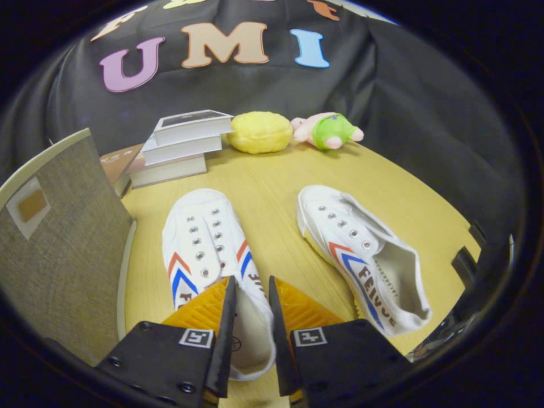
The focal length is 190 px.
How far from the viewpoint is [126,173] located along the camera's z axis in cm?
29.8

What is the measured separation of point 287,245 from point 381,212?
18.5 cm

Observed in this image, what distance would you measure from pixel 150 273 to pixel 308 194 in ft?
0.756

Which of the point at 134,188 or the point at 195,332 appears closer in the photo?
the point at 195,332

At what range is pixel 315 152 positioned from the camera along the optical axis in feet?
1.531

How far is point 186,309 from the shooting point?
84 mm

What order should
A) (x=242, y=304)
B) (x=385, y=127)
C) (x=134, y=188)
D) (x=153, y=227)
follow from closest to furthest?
(x=242, y=304) → (x=153, y=227) → (x=134, y=188) → (x=385, y=127)

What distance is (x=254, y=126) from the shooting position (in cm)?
39.0

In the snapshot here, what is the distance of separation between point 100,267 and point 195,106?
70.0 cm

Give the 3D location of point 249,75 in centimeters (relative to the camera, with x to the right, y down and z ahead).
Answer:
(-6.9, -58.0, 55.2)

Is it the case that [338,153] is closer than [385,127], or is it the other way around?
[338,153]

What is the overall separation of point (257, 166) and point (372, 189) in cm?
24.5

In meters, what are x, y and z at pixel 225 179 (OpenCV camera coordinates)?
(-0.088, -0.054, 0.346)

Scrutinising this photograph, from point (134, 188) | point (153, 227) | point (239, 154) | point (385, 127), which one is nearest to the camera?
point (153, 227)

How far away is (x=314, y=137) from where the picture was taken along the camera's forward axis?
0.454m

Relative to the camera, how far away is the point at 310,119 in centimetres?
46.8

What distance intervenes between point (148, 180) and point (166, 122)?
176 millimetres

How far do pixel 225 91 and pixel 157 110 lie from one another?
279 millimetres

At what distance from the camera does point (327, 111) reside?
74.8 centimetres

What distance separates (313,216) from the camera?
0.206 metres

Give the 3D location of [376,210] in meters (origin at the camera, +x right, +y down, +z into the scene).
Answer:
(0.181, 0.011, 0.284)

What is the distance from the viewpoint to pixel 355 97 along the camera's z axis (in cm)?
71.7
